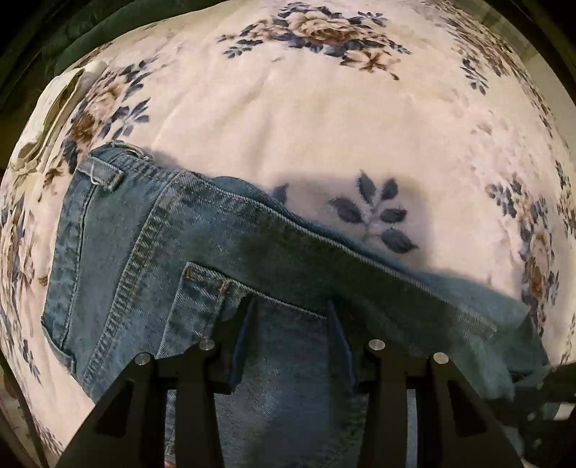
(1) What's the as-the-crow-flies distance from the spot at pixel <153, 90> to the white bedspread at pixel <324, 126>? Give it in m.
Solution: 0.187 meters
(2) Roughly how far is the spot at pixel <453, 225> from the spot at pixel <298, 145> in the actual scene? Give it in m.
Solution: 0.138 meters
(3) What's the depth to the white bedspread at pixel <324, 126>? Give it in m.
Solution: 0.153 meters
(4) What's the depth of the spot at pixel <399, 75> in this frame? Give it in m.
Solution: 0.169 meters
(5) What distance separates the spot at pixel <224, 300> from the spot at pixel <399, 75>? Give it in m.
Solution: 0.273 meters
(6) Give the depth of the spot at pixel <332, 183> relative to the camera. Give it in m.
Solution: 0.146 meters
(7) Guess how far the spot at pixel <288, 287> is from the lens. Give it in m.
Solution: 0.118 meters
